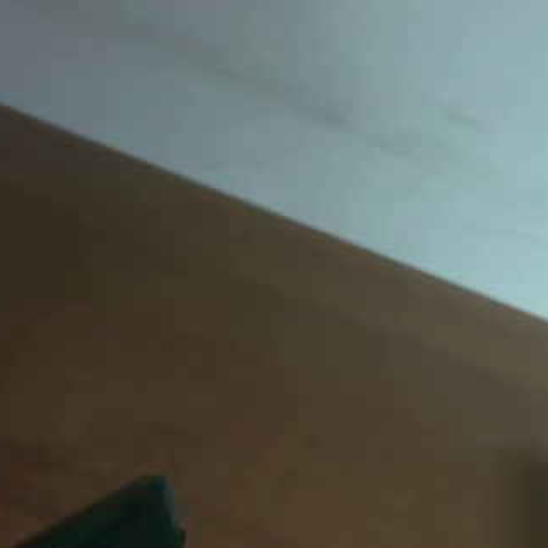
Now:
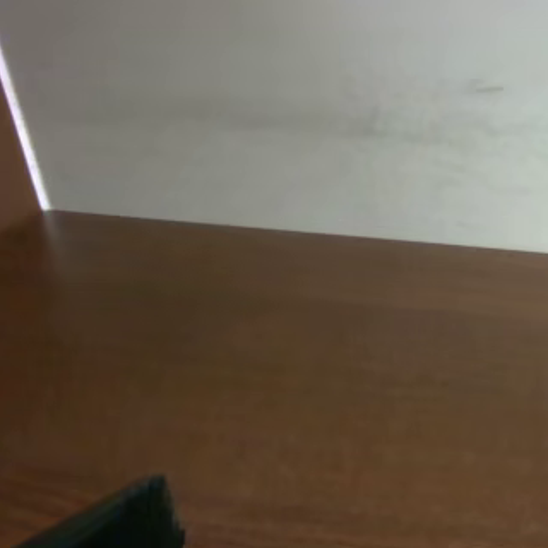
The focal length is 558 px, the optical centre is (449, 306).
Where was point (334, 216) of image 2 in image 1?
[279, 194]
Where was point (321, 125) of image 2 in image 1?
[292, 101]
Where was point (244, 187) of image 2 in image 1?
[191, 135]
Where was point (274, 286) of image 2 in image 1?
[197, 248]
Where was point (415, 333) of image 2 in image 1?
[331, 337]
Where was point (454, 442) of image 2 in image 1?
[345, 461]
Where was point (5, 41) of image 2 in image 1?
out of view
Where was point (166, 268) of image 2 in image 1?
[82, 194]
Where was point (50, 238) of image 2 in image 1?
out of view
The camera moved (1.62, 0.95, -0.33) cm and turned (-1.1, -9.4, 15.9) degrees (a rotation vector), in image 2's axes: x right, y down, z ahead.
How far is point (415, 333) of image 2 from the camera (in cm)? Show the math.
Match in image 1: (331, 337)
Lens distortion: small
With the camera's turn undone = (331, 337) rotated by (1.1, 9.4, -15.9) degrees = (434, 344)
Parallax in x = 434 − 415 = 19 px
Pixels from centre = 434 − 449 = -15 px
Depth = (focal length × move right − pixels from centre × move ahead) ÷ parallax = (558 × 1.62 − (-15) × (-0.33)) ÷ 19 = (903.96 − 4.95) ÷ 19 = 899.01 ÷ 19 = 47.3 cm
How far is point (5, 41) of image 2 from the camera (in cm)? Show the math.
Match in image 1: out of view, so can't triangulate
Depth ≈ 58.7 cm
